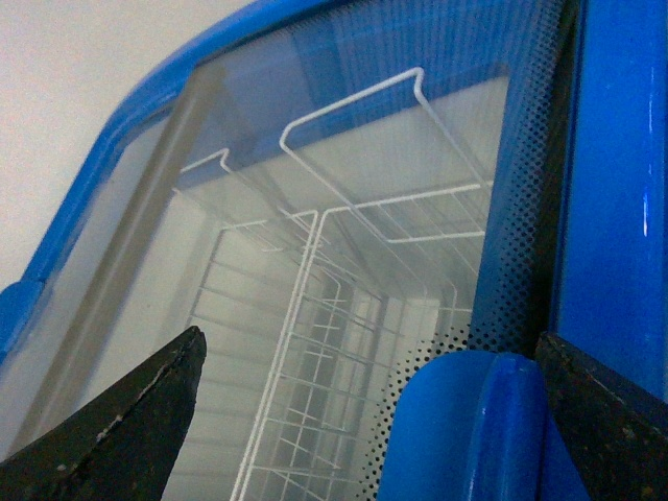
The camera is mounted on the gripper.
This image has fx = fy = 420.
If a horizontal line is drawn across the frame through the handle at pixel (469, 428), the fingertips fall above it.
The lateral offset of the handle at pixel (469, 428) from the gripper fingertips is 2.3 cm right.
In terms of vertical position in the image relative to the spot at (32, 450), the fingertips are further up.
